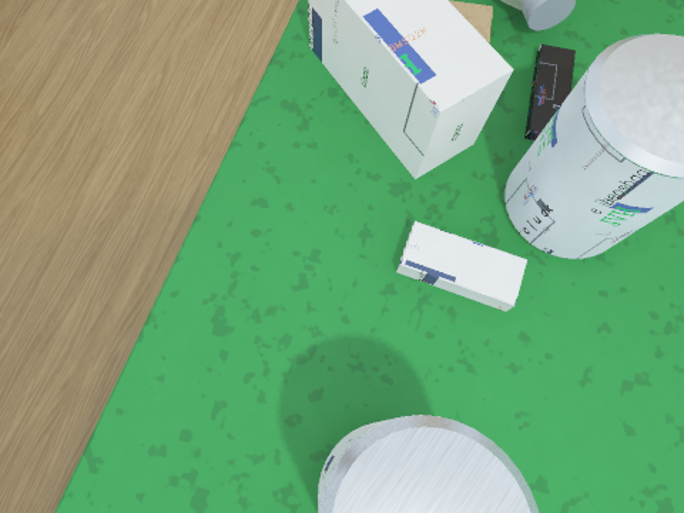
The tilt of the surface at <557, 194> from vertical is 0 deg.
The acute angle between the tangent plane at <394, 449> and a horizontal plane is 0 deg.
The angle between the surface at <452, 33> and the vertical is 90 deg.
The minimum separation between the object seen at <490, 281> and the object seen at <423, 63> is 3.6 centimeters.
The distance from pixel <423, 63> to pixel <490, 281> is 12.5 centimeters.
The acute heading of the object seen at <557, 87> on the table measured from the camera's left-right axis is 77 deg.
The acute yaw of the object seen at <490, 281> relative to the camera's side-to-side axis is 20 deg.
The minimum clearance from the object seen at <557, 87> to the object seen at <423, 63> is 3.4 centimeters.
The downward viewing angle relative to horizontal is 71 deg.
